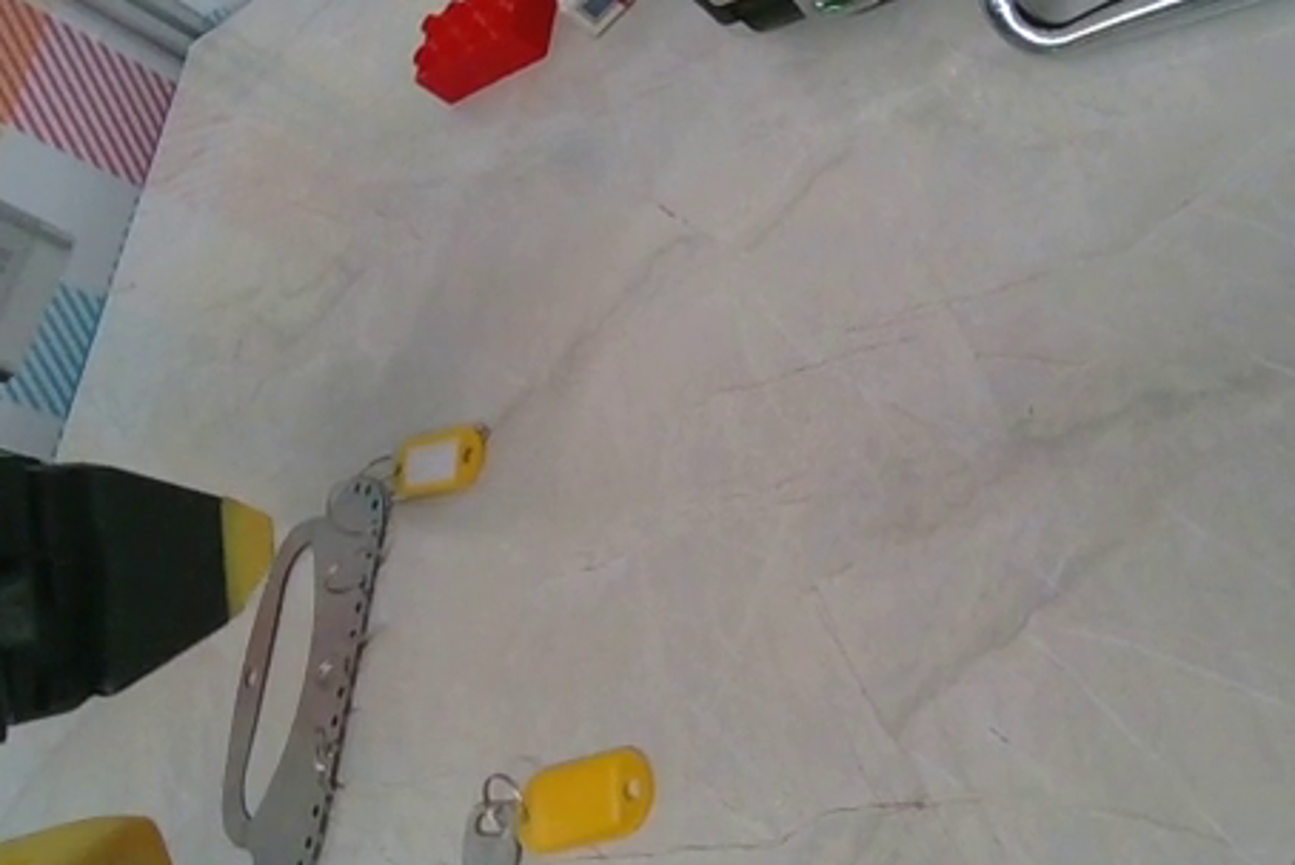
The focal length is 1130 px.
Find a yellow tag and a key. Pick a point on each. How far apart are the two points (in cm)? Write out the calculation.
Yellow tag: pixel (583, 803), depth ≈ 29.8 cm
Key: pixel (492, 846), depth ≈ 32.0 cm
Difference across the image ≈ 3.4 cm
Depth difference = 32.0 − 29.8 = 2.2 cm
Total distance = √(difference across the image² + depth difference²) = √(3.4² + 2.2²) = 4.0 cm
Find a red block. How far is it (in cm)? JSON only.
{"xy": [492, 32], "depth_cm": 44.0}
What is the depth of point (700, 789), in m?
0.278
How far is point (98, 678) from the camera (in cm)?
28.4
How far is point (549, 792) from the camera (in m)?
0.308
